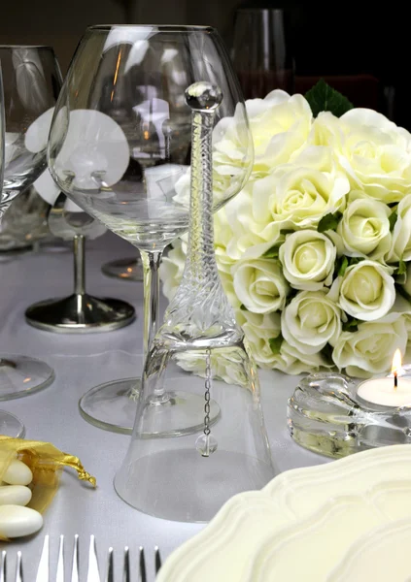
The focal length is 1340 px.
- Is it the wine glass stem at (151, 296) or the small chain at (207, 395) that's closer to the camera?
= small chain
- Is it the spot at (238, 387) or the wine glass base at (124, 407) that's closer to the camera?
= spot at (238, 387)
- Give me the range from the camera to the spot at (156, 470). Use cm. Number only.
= 60.0
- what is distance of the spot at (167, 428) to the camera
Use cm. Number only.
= 61.2
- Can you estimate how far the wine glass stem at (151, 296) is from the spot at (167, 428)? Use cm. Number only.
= 12.5
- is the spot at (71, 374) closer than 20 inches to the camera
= no
